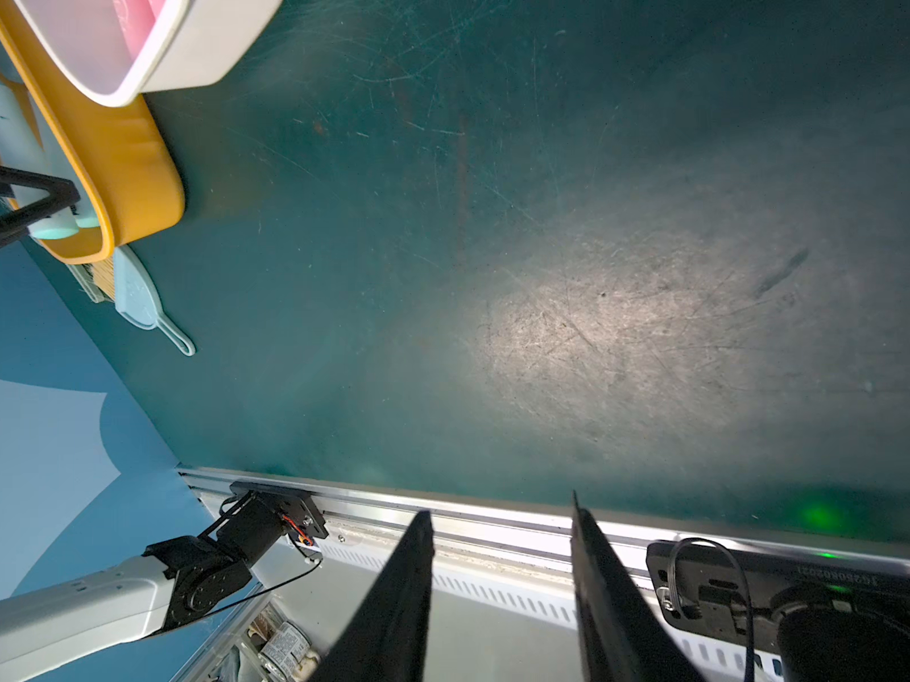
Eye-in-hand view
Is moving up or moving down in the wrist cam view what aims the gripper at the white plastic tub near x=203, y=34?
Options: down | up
up
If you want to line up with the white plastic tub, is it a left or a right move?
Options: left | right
left
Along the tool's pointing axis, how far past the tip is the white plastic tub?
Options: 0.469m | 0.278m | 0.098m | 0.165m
0.165m
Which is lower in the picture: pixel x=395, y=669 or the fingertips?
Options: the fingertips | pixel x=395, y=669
pixel x=395, y=669
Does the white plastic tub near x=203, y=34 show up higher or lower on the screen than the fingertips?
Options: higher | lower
higher
